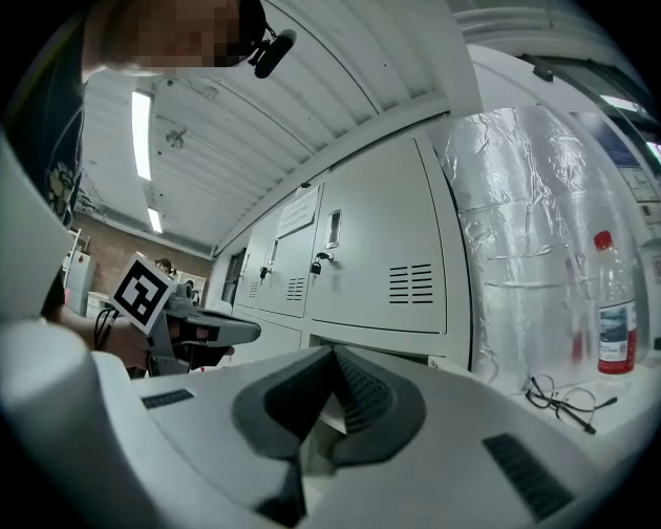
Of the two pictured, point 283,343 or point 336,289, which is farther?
point 283,343

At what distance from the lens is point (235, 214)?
2515mm

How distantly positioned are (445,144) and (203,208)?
3300mm

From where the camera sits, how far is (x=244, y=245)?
122.69 inches

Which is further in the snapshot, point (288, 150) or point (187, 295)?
point (288, 150)

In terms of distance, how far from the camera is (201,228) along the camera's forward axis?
9.651ft

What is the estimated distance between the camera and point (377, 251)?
283 millimetres

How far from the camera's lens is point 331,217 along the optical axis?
1.308 feet

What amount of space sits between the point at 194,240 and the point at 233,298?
6.734 ft

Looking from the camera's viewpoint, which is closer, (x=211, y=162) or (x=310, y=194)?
(x=310, y=194)

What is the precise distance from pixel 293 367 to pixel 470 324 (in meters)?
0.218

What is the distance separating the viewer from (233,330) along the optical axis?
183 mm

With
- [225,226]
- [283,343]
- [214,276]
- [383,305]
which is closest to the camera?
[383,305]

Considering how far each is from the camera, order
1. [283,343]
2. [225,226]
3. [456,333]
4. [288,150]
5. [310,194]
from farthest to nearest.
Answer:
[225,226] → [288,150] → [310,194] → [283,343] → [456,333]

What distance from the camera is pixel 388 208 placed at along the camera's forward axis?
0.292 meters

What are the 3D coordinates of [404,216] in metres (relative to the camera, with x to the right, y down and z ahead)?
(0.133, -0.087, 0.265)

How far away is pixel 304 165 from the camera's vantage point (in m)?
1.516

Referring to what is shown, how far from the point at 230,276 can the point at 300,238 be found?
3.917 meters

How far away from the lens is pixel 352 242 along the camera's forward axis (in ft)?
1.083

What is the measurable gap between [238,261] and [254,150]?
8.829 ft

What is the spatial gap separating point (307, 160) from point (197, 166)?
142.1 centimetres

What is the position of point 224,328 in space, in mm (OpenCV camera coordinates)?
(-136, 81, 173)

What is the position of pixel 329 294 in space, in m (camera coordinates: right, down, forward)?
(-0.001, 0.063, 0.328)
